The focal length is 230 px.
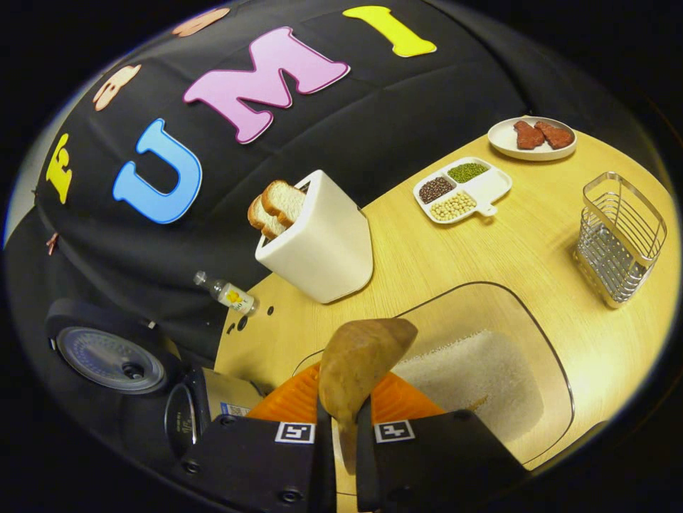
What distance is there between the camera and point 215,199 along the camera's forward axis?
0.55 metres

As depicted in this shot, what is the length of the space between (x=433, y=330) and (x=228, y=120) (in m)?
0.67

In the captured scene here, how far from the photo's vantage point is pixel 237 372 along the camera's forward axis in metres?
0.44

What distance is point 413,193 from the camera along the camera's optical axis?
0.45m

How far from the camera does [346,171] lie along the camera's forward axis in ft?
1.88

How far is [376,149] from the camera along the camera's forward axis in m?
0.54

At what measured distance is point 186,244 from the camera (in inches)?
23.79

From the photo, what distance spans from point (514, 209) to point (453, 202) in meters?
0.11

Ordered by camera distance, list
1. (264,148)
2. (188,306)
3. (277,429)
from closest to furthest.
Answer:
(277,429) < (264,148) < (188,306)

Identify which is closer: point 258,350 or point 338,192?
point 338,192

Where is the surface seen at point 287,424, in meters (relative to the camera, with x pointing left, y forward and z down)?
(0.022, 0.065, 0.076)

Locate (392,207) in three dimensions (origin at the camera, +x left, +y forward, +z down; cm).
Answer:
(-10.8, 46.4, -11.7)

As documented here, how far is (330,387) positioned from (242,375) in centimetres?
46.4

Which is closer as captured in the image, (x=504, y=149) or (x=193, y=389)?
(x=193, y=389)

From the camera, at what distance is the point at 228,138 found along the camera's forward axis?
1.516ft

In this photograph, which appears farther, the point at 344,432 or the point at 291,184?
the point at 291,184

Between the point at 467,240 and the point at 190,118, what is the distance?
710 millimetres

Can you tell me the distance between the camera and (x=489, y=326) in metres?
0.19

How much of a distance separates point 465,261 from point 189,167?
678 millimetres

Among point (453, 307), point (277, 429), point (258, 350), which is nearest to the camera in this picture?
point (277, 429)

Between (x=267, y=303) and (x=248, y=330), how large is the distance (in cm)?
9.8

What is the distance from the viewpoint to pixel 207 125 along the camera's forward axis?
1.385 ft

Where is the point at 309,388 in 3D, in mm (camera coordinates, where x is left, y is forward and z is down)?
(16, 99, 78)
